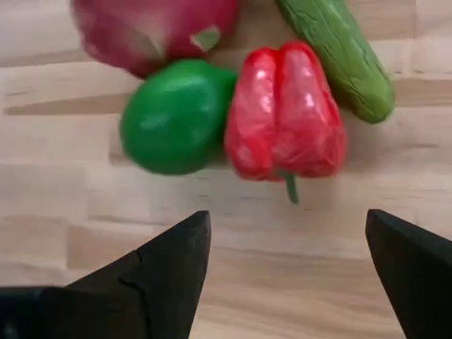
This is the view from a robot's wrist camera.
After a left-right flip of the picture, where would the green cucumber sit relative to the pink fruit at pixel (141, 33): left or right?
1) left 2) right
1)
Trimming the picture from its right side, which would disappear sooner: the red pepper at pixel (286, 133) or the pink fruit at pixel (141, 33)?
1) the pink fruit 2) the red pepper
2)
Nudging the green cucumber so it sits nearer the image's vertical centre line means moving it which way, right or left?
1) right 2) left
2)
